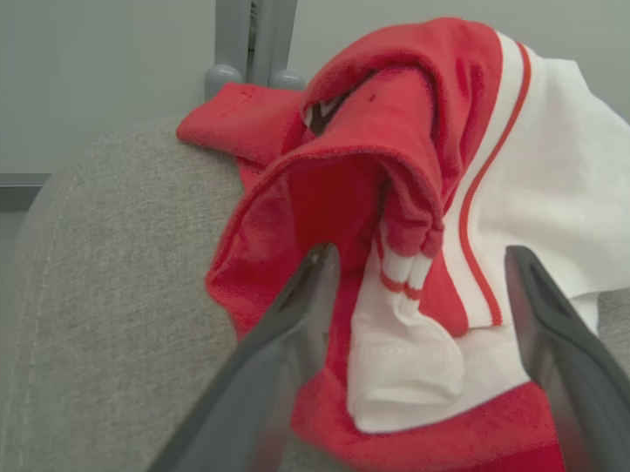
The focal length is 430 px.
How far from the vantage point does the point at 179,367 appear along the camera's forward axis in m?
0.15

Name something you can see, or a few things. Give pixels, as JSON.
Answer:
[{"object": "red garment", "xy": [405, 135]}]

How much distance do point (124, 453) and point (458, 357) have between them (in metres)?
0.10

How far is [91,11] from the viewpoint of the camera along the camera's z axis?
46.2 cm

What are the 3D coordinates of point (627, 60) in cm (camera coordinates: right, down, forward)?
(49.5, -28.6, 60.1)

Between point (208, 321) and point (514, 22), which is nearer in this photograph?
point (208, 321)

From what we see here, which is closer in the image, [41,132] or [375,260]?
[375,260]

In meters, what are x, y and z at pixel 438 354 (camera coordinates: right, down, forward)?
(0.035, 0.035, 0.118)

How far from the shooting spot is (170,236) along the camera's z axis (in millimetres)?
198

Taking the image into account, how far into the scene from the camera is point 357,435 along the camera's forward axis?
0.12 meters

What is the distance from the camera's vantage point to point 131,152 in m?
0.25

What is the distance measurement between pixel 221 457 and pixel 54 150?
0.58 metres

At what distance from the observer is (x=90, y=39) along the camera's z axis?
47.9 cm

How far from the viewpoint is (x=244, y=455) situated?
67mm

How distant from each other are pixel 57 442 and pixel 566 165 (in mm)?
203

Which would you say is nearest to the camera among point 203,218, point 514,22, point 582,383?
point 582,383

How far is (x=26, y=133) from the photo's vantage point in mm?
536

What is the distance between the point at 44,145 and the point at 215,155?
0.41m
